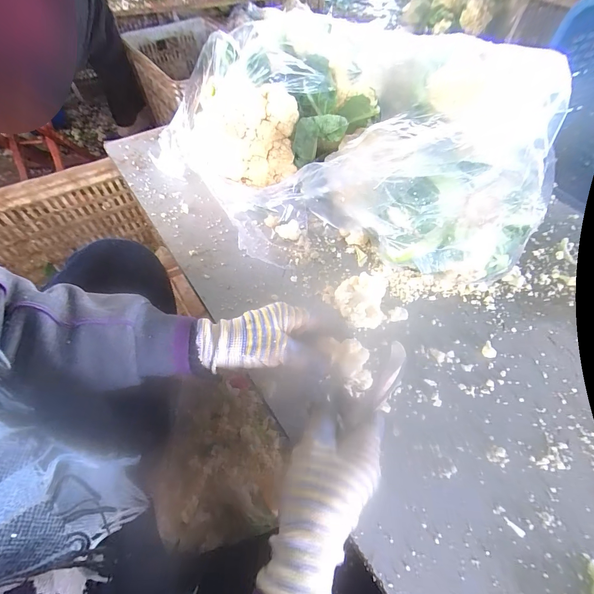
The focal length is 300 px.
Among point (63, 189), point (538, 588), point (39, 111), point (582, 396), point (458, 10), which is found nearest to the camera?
point (538, 588)

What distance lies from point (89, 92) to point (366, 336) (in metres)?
1.68

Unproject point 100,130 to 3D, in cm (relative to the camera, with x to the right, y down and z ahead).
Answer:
(-80.3, -67.9, 122.2)

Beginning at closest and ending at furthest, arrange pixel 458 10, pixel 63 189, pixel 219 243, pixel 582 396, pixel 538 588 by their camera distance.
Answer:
pixel 538 588 < pixel 582 396 < pixel 219 243 < pixel 63 189 < pixel 458 10

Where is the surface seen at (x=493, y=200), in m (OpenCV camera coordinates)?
(0.203, -0.100, 0.314)

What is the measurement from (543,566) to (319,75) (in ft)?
1.93

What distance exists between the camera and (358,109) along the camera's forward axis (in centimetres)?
46.7

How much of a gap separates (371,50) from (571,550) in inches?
31.40

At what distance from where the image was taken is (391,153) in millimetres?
336

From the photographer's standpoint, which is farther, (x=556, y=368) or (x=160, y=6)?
(x=160, y=6)

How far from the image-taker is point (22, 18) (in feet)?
2.89

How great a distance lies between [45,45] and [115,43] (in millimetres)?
197

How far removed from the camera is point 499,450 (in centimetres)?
30.1

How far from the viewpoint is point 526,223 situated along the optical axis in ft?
1.14

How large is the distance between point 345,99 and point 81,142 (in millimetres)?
1217

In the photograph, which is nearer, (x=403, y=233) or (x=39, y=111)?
(x=403, y=233)

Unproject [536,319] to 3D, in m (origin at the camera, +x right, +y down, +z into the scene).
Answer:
(0.306, 0.028, 0.389)

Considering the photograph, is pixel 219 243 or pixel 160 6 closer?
pixel 219 243

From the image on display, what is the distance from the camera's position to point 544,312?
396mm

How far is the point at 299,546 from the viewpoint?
0.19 meters

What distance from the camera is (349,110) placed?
467 millimetres

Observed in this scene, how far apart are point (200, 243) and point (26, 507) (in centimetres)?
37.3

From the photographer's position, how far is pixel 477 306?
0.40 m
